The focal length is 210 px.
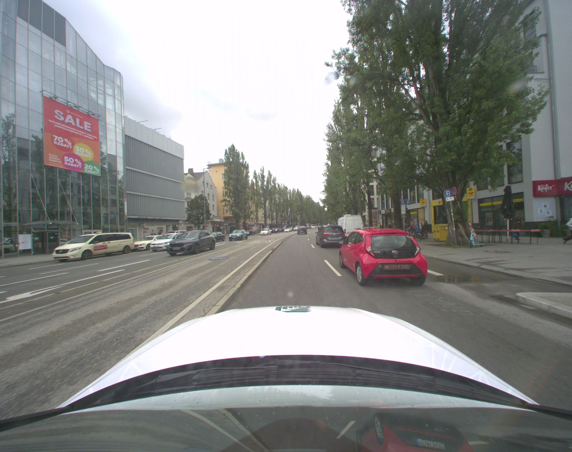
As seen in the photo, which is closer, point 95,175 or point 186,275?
point 186,275

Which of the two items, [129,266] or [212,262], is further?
[129,266]

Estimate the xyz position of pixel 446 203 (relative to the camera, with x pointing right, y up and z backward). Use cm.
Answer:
(975, 133, -1331)

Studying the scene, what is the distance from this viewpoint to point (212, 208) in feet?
228

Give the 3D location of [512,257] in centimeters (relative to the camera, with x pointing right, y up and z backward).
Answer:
(874, -125, -840)

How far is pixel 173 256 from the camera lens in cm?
1297

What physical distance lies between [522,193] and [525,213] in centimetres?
171

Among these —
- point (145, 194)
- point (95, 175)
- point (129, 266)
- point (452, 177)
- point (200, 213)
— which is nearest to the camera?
point (129, 266)

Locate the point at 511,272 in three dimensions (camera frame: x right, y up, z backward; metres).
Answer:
(6.54, -1.38, -6.32)

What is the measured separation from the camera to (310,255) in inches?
445

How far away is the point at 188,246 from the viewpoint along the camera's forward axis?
46.6 feet

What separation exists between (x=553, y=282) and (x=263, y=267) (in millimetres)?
7820

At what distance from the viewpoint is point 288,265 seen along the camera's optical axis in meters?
8.31

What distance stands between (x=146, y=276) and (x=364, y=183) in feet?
90.9

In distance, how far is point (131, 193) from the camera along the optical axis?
35.2 metres

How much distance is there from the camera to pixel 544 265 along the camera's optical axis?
22.0 ft

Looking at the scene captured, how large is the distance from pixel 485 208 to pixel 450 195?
13.5 meters

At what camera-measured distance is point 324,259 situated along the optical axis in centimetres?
954

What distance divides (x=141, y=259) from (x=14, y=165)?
18450 mm

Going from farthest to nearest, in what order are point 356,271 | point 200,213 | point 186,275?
point 200,213 → point 186,275 → point 356,271

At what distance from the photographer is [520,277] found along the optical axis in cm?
581

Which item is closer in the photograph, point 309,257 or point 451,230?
point 309,257

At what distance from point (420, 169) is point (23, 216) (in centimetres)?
3803
